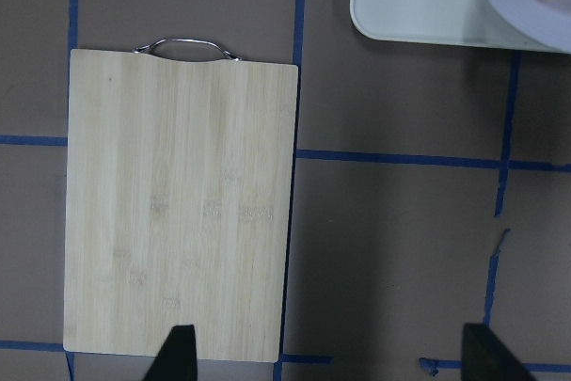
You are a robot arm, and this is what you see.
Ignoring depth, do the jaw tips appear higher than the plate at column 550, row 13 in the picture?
no
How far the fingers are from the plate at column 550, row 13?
42.5 centimetres
